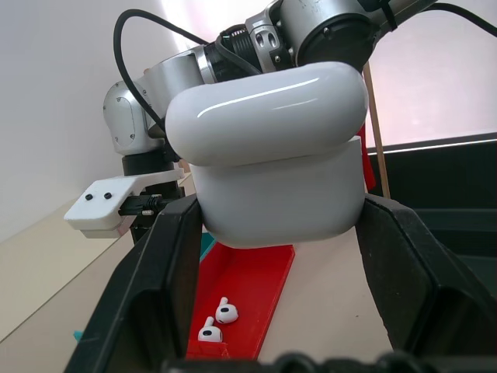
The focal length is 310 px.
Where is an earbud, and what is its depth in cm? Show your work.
Location: (227, 314)
Edges: (218, 306), (233, 321)
Apparent span = sqrt((233 - 218)**2 + (321 - 306)**2) = 21 px
Real span ~ 1.6 cm
Distance = focal length * real span / apparent span = 310 * 1.6 / 21 = 23.6 cm
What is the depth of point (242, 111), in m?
0.07
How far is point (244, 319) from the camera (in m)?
0.24
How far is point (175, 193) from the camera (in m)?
0.28
